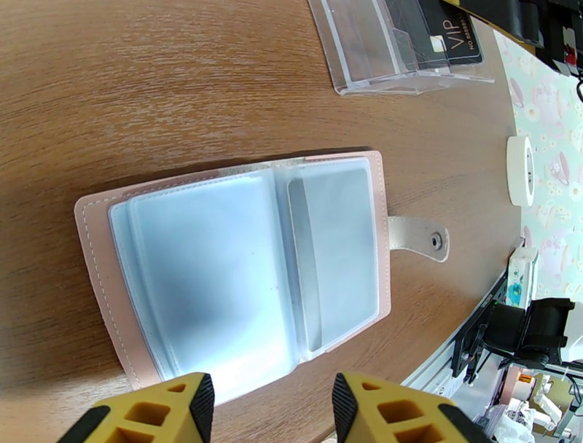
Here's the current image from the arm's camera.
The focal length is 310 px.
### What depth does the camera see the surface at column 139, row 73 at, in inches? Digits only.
3.8

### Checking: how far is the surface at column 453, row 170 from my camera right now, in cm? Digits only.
23.3

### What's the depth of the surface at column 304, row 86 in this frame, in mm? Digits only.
140

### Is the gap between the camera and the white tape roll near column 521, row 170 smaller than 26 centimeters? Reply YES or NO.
NO

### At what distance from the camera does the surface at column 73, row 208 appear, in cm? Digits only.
9.1

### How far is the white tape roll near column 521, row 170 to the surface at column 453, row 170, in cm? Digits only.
23.2

